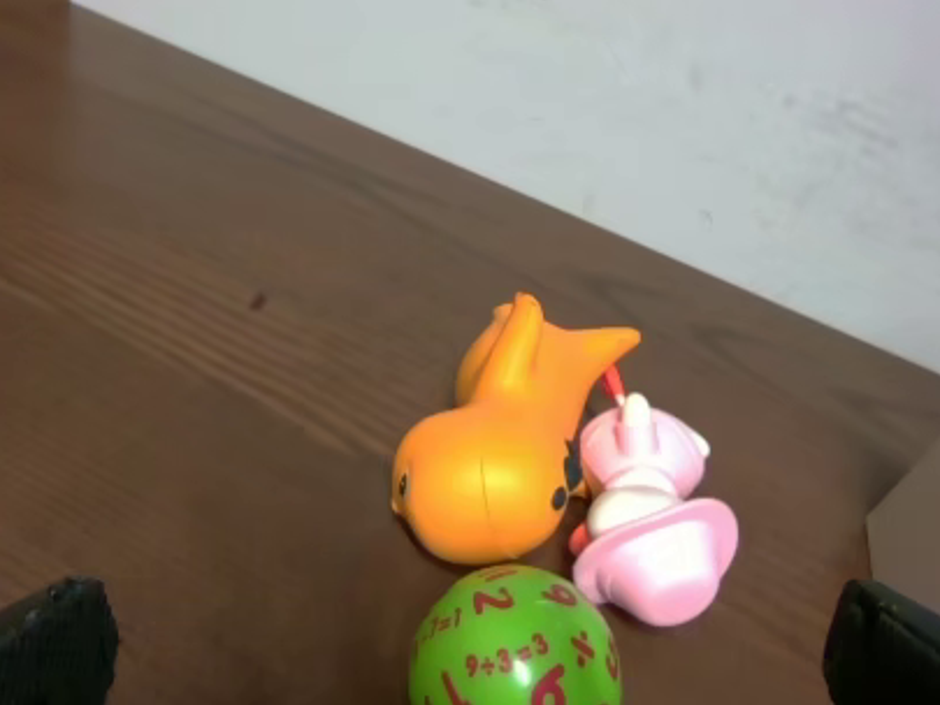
Operator: With x right, y down, z forward as the camera axes, give the position of the green ball relative to the gripper's fingertips in centimeters.
Robot: (1.7, 6.0, 11.6)
Operator: Estimate the camera-relative 3D coordinates of the yellow toy. Units: centimeters. Axes: x right, y down, z forward.
Robot: (1.0, 4.6, 27.5)
